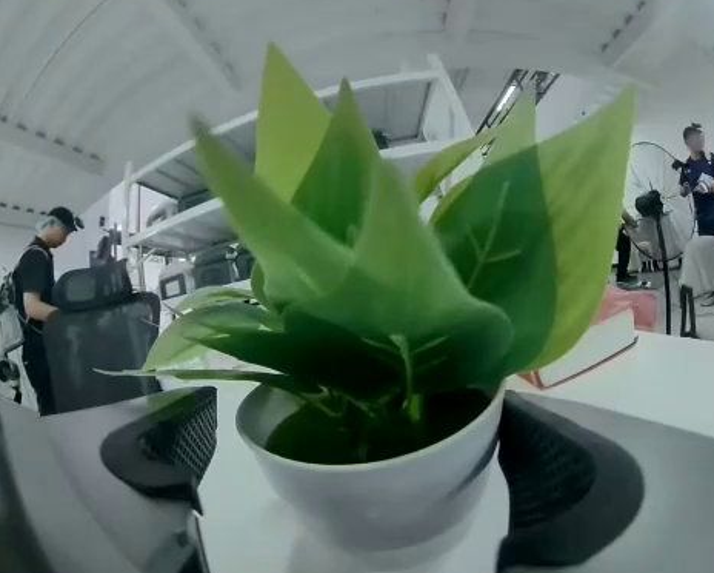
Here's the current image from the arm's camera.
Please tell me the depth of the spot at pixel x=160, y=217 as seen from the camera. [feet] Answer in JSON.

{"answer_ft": 3.9}

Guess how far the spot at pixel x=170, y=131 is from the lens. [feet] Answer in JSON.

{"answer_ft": 5.7}

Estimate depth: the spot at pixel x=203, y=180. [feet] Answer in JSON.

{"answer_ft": 4.7}

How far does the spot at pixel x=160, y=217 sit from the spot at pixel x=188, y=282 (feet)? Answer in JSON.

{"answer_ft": 1.6}

